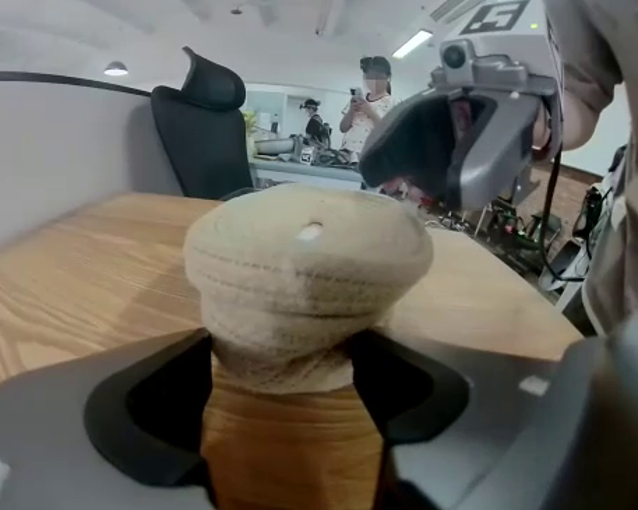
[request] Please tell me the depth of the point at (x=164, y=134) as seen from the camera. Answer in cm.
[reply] Approximately 37.7 cm.
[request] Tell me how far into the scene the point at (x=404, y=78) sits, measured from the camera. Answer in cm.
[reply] I'd say 400.3 cm.
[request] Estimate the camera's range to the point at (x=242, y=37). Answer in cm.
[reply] I'd estimate 308.5 cm.
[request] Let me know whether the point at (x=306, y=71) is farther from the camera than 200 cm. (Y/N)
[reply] Y
